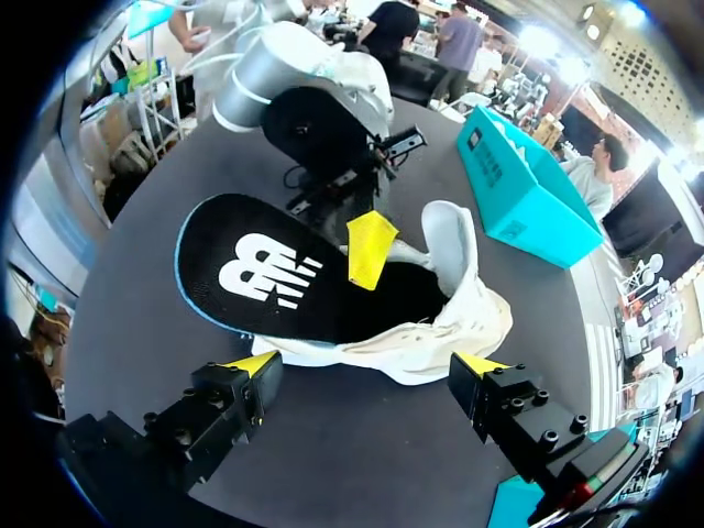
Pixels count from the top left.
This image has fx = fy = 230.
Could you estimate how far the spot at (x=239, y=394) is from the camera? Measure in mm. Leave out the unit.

62

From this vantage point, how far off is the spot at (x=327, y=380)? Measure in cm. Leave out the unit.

20.7

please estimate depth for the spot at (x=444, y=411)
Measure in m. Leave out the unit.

0.216

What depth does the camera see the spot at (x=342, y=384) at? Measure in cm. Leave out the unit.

20.9

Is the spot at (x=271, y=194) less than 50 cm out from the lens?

Yes

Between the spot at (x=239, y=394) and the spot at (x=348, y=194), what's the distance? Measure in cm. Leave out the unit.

15.3

